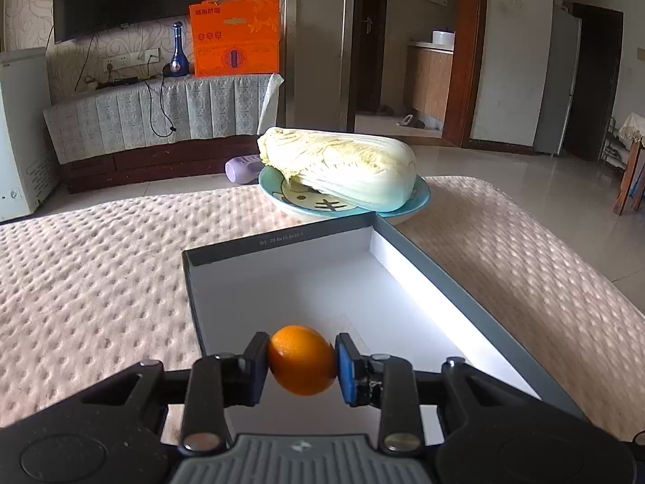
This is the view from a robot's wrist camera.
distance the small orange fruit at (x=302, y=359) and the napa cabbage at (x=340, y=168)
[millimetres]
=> about 265 mm
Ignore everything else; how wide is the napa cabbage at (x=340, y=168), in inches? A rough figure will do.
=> about 3 in
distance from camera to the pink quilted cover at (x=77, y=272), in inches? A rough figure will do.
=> about 11 in
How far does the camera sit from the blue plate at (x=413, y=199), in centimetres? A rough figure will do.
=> about 37 cm
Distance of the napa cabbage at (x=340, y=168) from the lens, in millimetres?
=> about 356 mm
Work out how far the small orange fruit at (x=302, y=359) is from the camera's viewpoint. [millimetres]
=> about 135 mm
